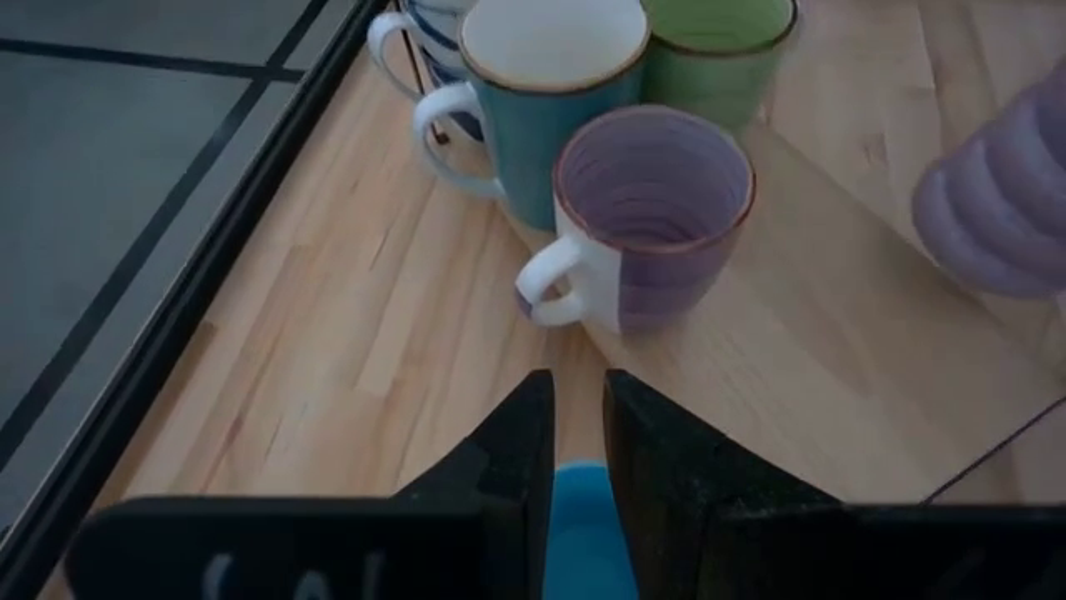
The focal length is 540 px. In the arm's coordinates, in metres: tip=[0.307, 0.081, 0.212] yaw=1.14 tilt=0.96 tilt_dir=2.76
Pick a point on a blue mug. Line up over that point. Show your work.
Blue mug: at (583, 525)
Spot straight below the gripper: (591, 569)
Offset right in the image ≈ -0.002 m
Offset up in the image ≈ 0.021 m
Image right, in the arm's axes = (cos(yaw), sin(yaw)) = (cos(1.14), sin(1.14)) = (0.418, 0.909)
Image up, in the arm's axes = (-sin(yaw), cos(yaw)) = (-0.909, 0.418)
Move = offset right × image right + offset up × image up = -0.002 × (0.418, 0.909) + 0.021 × (-0.909, 0.418) = (-0.020, 0.007) m
New position = tip + move = (0.307, 0.081) + (-0.020, 0.007) = (0.287, 0.088) m
Distance to move = √((-0.020)² + 0.007²) = 0.021 m
Lined up already (within 0.02 m)? 0.021 ≥ 0.02, so no
